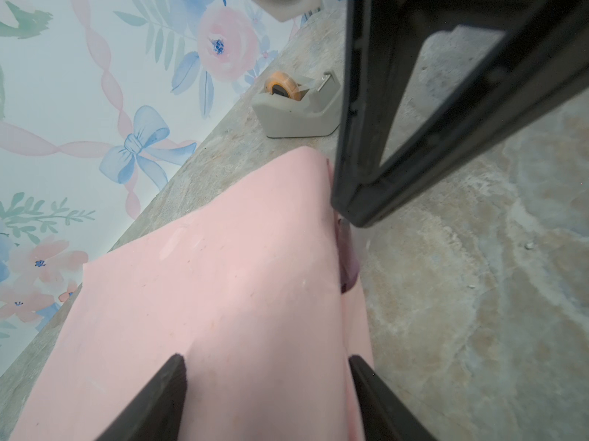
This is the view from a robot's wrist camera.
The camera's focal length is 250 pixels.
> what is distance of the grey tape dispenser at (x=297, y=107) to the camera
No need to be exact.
It's roughly 0.28 metres from the lens.
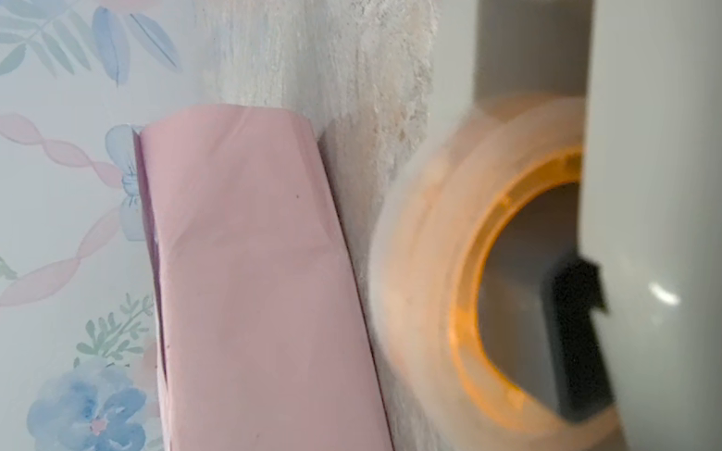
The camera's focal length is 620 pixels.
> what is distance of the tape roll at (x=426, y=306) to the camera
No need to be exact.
It's roughly 0.07 metres from the lens.
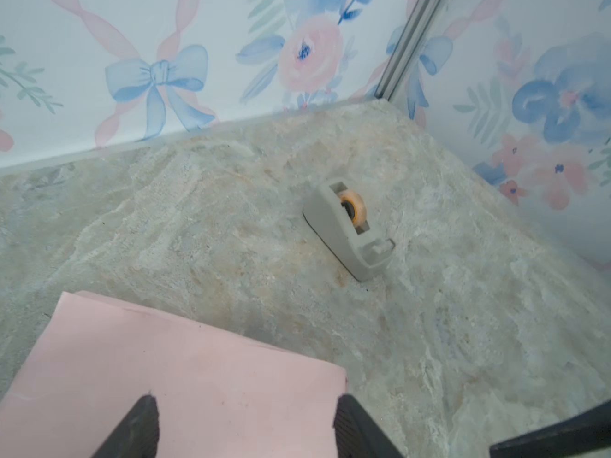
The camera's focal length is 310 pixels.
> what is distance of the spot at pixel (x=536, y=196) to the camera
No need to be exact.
It's roughly 0.62 metres from the lens.
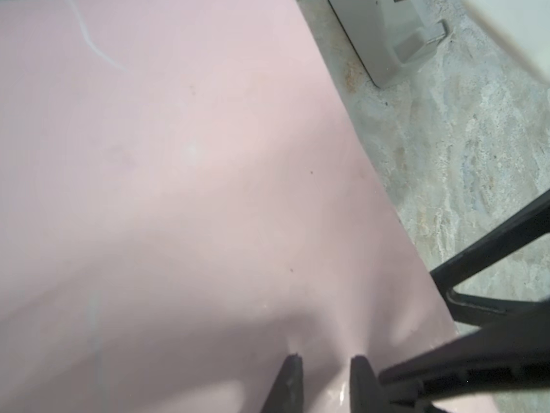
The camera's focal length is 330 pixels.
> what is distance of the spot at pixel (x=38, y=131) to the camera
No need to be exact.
It's roughly 0.09 metres from the lens.
